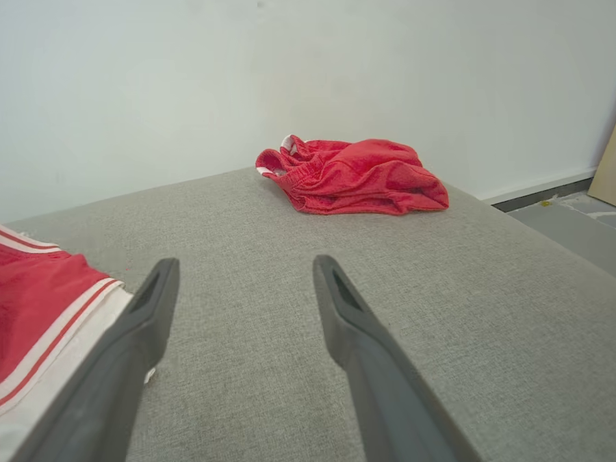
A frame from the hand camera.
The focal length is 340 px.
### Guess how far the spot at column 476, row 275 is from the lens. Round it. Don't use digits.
twenty-seven centimetres

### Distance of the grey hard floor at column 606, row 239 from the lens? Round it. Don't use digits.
eighty-six centimetres

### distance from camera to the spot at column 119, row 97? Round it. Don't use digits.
fifty-two centimetres

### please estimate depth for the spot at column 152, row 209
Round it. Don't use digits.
thirty-seven centimetres

